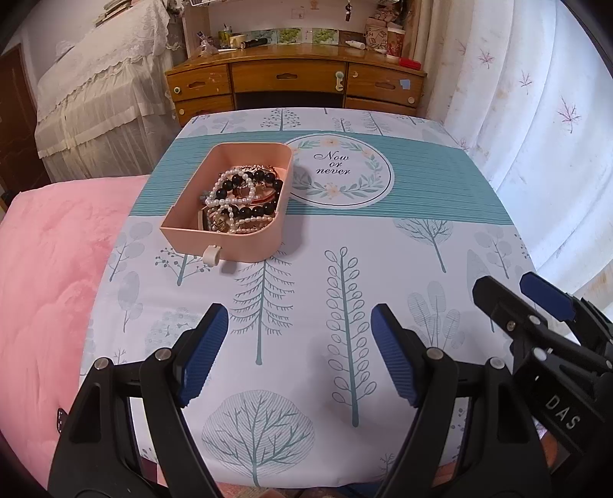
- Camera distance of the surface at (282, 201)? [cm] Tell me briefly.
- About 26.6 cm from the camera.
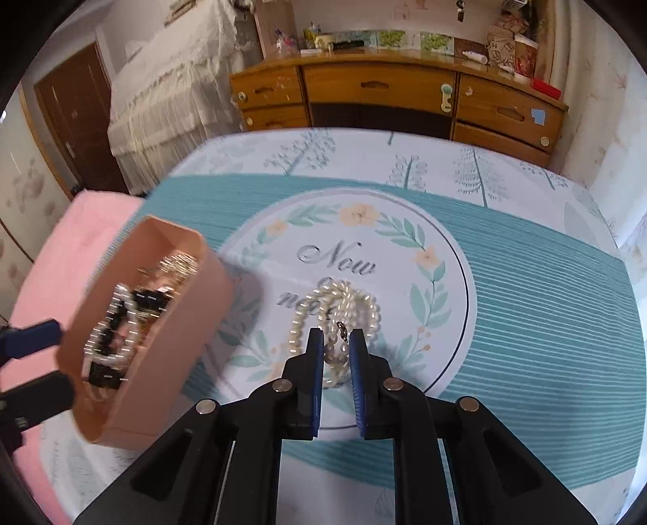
- Camera distance of the surface at (362, 149)? [cm] Tell me briefly.
- About 27.0 cm from the camera.
